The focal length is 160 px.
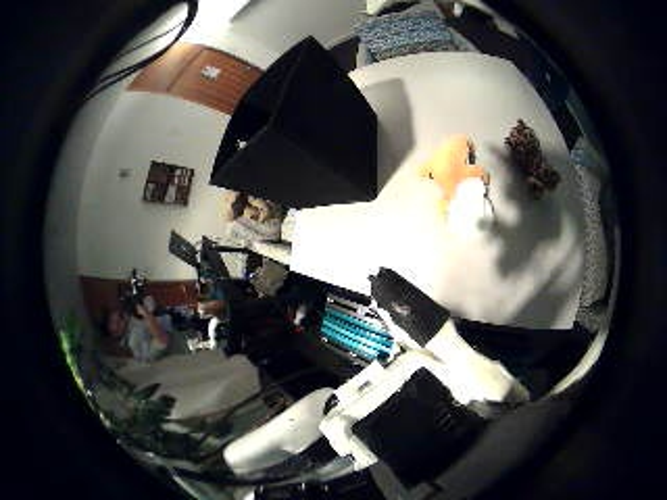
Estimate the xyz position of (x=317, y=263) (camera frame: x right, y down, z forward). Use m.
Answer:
(-0.035, 0.051, 0.442)

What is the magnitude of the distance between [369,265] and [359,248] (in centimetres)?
4.7

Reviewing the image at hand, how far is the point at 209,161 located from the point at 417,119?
259.2cm

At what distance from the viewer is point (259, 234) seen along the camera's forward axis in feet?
3.38

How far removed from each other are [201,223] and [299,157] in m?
2.41

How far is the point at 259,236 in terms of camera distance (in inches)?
40.71

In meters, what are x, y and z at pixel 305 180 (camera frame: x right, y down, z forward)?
(-0.045, -0.119, 0.271)

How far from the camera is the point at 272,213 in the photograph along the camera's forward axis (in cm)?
99.2

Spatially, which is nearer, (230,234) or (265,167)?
(265,167)

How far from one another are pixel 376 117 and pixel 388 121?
0.123 ft

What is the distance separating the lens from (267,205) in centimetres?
95.0

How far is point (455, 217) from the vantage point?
203 millimetres

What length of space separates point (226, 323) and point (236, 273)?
2.00 meters

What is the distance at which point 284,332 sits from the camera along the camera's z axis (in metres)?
1.15

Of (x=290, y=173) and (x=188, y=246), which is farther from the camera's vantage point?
(x=188, y=246)

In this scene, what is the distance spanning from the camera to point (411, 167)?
0.30 meters

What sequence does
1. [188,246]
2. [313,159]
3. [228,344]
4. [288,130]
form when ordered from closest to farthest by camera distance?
[288,130] → [313,159] → [228,344] → [188,246]

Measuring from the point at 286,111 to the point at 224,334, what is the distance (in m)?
0.94

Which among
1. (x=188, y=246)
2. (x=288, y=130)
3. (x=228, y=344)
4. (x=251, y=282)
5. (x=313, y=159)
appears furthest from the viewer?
(x=251, y=282)

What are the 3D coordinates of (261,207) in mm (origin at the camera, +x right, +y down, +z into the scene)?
(-438, -245, 939)

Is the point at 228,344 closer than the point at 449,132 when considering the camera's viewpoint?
No

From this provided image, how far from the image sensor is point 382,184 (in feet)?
1.12

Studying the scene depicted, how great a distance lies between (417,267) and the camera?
0.28 meters
